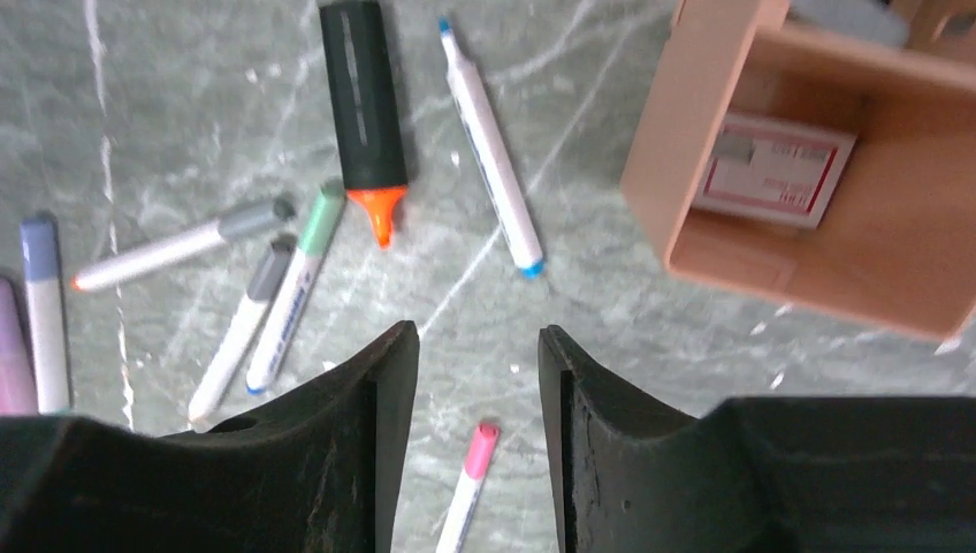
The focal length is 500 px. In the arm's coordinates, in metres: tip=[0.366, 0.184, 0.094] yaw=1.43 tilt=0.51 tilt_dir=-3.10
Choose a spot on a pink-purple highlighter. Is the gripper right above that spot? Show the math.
Pink-purple highlighter: at (15, 379)
Spot straight below the gripper: (504, 247)
Offset right in the image ~ -0.271 m
Offset up in the image ~ -0.083 m
Image right, in the arm's axes = (cos(yaw), sin(yaw)) = (cos(1.43), sin(1.43)) = (0.140, 0.990)
Image up, in the arm's axes = (-sin(yaw), cos(yaw)) = (-0.990, 0.140)
Move = offset right * image right + offset up * image up = -0.271 * (0.140, 0.990) + (-0.083) * (-0.990, 0.140) = (0.044, -0.280) m
New position = tip + move = (0.366, 0.184) + (0.044, -0.280) = (0.410, -0.096) m
Length of the move = sqrt(0.044**2 + (-0.280)**2) = 0.283 m
Lined up (within 0.02 m)? 0.283 >= 0.02, so no
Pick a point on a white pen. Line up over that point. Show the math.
White pen: at (465, 85)
Spot straight below the gripper: (504, 247)
Offset right in the image ~ -0.014 m
Offset up in the image ~ 0.070 m
Image right, in the arm's axes = (cos(yaw), sin(yaw)) = (cos(1.43), sin(1.43)) = (0.140, 0.990)
Image up, in the arm's axes = (-sin(yaw), cos(yaw)) = (-0.990, 0.140)
Move = offset right * image right + offset up * image up = -0.014 * (0.140, 0.990) + 0.070 * (-0.990, 0.140) = (-0.071, -0.004) m
New position = tip + move = (0.366, 0.184) + (-0.071, -0.004) = (0.295, 0.180) m
Length of the move = sqrt((-0.071)**2 + (-0.004)**2) = 0.071 m
Lined up before the move (within 0.02 m)? 0.071 >= 0.02, so no
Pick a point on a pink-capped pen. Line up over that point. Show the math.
Pink-capped pen: at (486, 432)
Spot straight below the gripper: (504, 247)
Offset right in the image ~ -0.009 m
Offset up in the image ~ -0.102 m
Image right, in the arm's axes = (cos(yaw), sin(yaw)) = (cos(1.43), sin(1.43)) = (0.140, 0.990)
Image up, in the arm's axes = (-sin(yaw), cos(yaw)) = (-0.990, 0.140)
Move = offset right * image right + offset up * image up = -0.009 * (0.140, 0.990) + (-0.102) * (-0.990, 0.140) = (0.100, -0.023) m
New position = tip + move = (0.366, 0.184) + (0.100, -0.023) = (0.466, 0.161) m
Length of the move = sqrt(0.100**2 + (-0.023)**2) = 0.103 m
Lined up before the move (within 0.02 m)? 0.103 >= 0.02, so no
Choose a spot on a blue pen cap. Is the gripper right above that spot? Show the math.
Blue pen cap: at (38, 235)
Spot straight below the gripper: (504, 247)
Offset right in the image ~ -0.229 m
Offset up in the image ~ 0.002 m
Image right, in the arm's axes = (cos(yaw), sin(yaw)) = (cos(1.43), sin(1.43)) = (0.140, 0.990)
Image up, in the arm's axes = (-sin(yaw), cos(yaw)) = (-0.990, 0.140)
Move = offset right * image right + offset up * image up = -0.229 * (0.140, 0.990) + 0.002 * (-0.990, 0.140) = (-0.034, -0.226) m
New position = tip + move = (0.366, 0.184) + (-0.034, -0.226) = (0.332, -0.042) m
Length of the move = sqrt((-0.034)**2 + (-0.226)**2) = 0.229 m
Lined up (within 0.02 m)? 0.229 >= 0.02, so no
